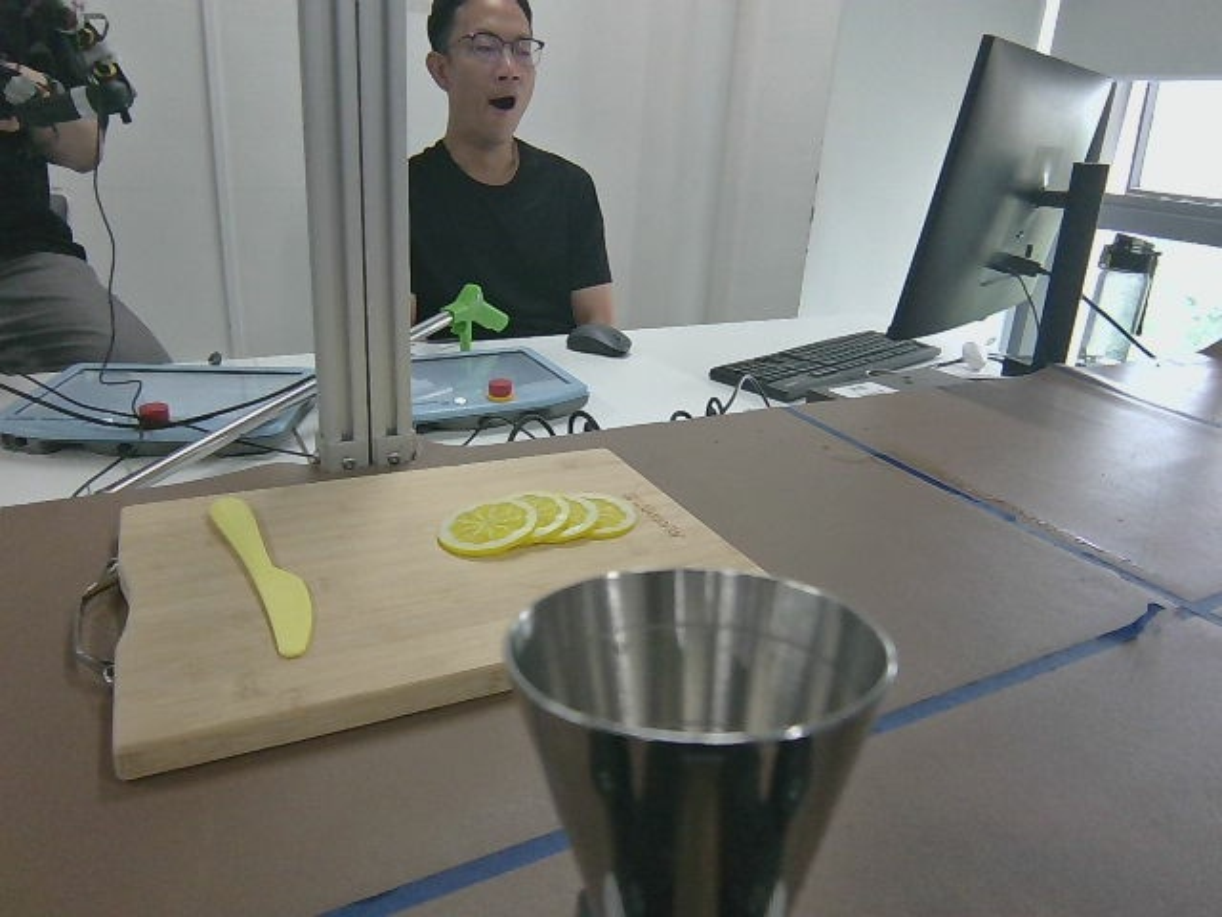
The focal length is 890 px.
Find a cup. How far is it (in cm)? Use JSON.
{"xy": [701, 702], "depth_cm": 14.1}
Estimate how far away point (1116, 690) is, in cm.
45.1
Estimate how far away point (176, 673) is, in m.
0.388
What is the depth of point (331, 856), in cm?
32.3
